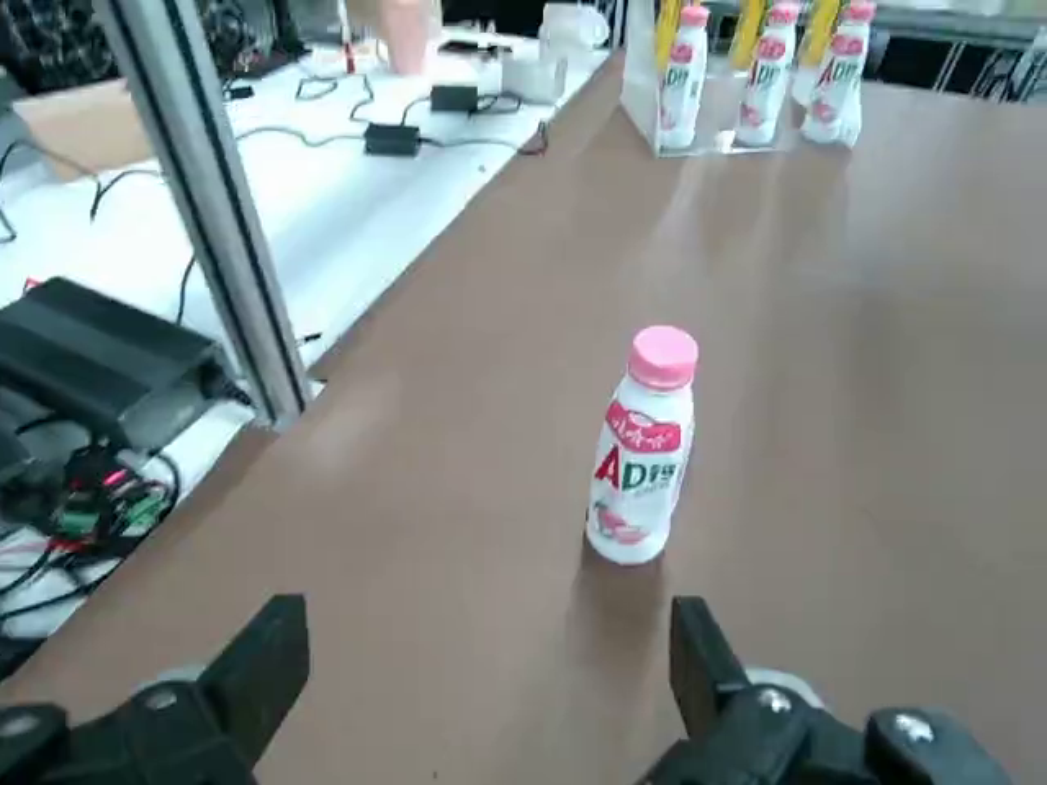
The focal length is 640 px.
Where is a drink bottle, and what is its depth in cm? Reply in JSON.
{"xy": [637, 483], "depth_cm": 42.7}
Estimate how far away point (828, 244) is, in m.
0.84
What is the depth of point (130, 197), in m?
0.92
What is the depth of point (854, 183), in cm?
96.1
